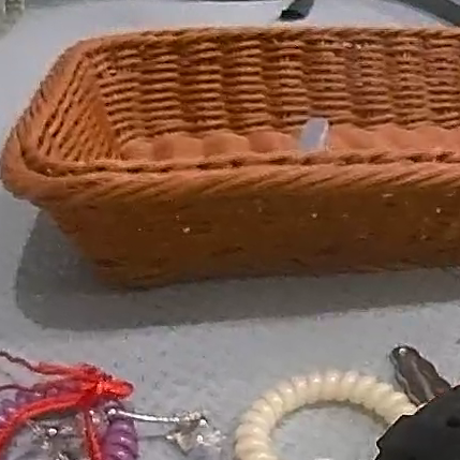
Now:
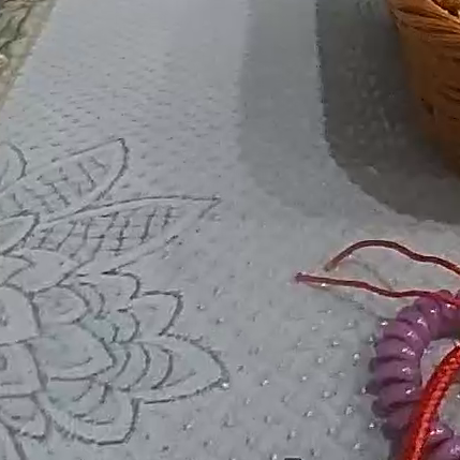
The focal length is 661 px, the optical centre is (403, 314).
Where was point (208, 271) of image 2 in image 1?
out of view
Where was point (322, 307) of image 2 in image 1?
out of view
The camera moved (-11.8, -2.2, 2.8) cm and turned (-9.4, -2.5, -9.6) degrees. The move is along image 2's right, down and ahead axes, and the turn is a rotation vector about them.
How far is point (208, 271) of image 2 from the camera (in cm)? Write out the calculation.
Same point in image 1: out of view, so can't triangulate
Depth by eye: about 16.5 cm
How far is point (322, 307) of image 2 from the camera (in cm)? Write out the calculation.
Same point in image 1: out of view, so can't triangulate
Depth by eye: about 16.4 cm
